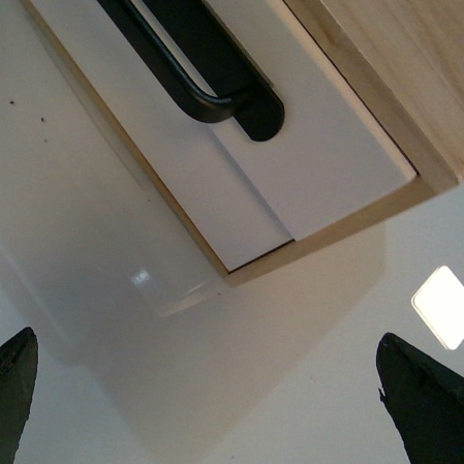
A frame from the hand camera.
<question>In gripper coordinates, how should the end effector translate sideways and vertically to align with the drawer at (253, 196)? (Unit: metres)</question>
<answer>0.041 metres to the right, 0.026 metres down.</answer>
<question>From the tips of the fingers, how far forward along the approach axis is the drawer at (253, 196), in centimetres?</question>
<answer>15.8 centimetres.</answer>
